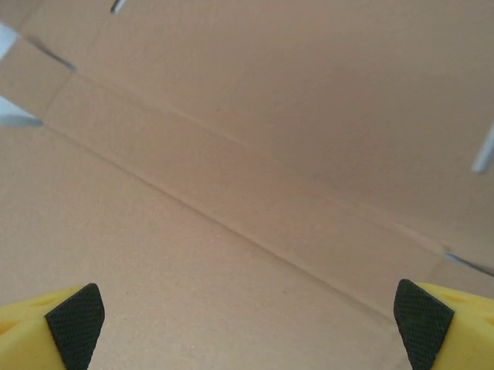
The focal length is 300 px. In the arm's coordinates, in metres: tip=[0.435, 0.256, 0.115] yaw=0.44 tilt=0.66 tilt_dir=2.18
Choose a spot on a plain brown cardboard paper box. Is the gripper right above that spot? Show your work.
Plain brown cardboard paper box: at (225, 256)
Spot straight below the gripper: (267, 271)
Offset right in the picture ≈ -0.027 m
Offset up in the picture ≈ 0.009 m
Picture right, in the arm's axes = (cos(yaw), sin(yaw)) = (cos(0.44), sin(0.44)) = (0.905, 0.426)
Picture up, in the arm's axes = (-sin(yaw), cos(yaw)) = (-0.426, 0.905)
Move = offset right * picture right + offset up * picture up = -0.027 * (0.905, 0.426) + 0.009 * (-0.426, 0.905) = (-0.028, -0.003) m
Target = tip + move = (0.435, 0.256) + (-0.028, -0.003) = (0.407, 0.253) m
Length of the move = sqrt((-0.028)^2 + (-0.003)^2) = 0.028 m
Lined up (within 0.02 m)? 0.028 >= 0.02, so no
